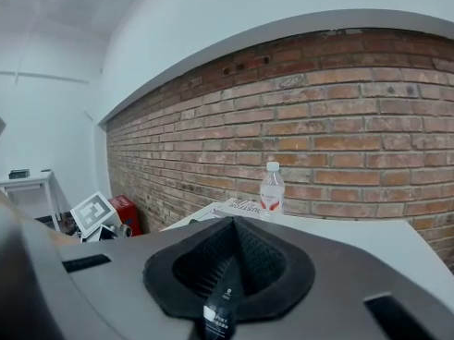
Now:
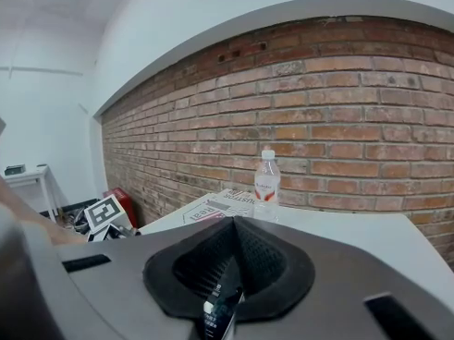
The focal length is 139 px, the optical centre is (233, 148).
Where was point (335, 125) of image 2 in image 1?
[336, 135]
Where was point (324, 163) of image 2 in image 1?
[326, 173]
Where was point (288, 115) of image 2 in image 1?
[291, 127]
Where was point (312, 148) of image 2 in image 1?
[315, 158]
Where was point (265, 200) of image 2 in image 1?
[271, 209]
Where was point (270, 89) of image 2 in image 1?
[273, 101]
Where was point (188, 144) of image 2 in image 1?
[193, 154]
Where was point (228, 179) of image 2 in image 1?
[233, 189]
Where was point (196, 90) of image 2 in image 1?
[202, 101]
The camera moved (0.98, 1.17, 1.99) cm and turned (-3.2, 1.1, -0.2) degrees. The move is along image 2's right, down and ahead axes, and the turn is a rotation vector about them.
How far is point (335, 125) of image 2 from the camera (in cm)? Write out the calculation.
Match in image 1: (336, 135)
Lens distortion: too large to triangulate
Estimated depth ≈ 39.0 cm
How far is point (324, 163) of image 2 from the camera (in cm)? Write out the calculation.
Match in image 1: (326, 173)
Lens distortion: too large to triangulate
Estimated depth ≈ 41.6 cm
